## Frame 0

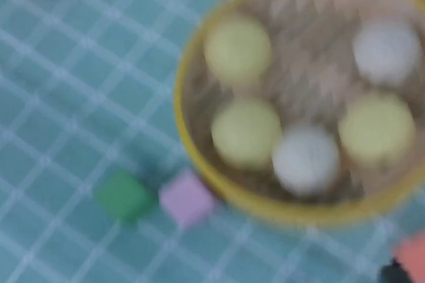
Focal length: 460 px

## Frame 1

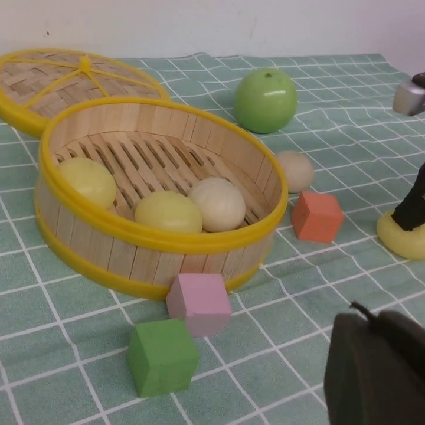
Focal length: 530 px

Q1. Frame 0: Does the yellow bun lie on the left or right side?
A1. right

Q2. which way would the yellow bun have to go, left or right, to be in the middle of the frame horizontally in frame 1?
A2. left

